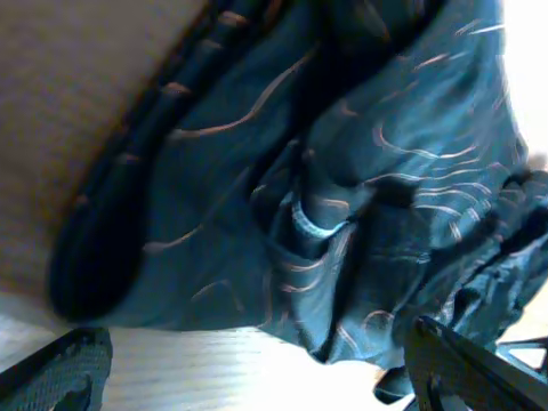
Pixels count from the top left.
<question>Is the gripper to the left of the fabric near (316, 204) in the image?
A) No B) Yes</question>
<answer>B)</answer>
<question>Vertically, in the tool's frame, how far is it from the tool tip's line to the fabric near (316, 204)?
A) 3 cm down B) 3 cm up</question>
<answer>B)</answer>
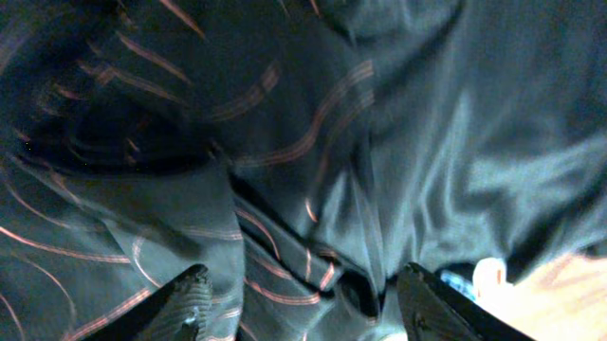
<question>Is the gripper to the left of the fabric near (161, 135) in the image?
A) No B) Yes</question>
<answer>A)</answer>
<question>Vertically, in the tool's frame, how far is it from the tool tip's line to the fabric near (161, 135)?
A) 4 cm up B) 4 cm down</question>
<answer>A)</answer>
